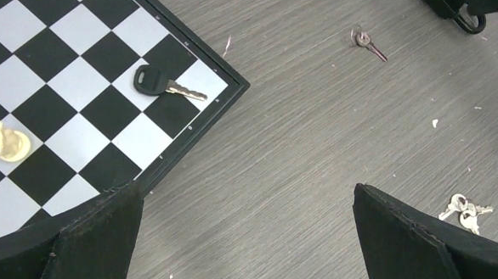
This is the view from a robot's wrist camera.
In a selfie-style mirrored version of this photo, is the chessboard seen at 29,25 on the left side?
no
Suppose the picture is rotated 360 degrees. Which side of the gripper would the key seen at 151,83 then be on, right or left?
left
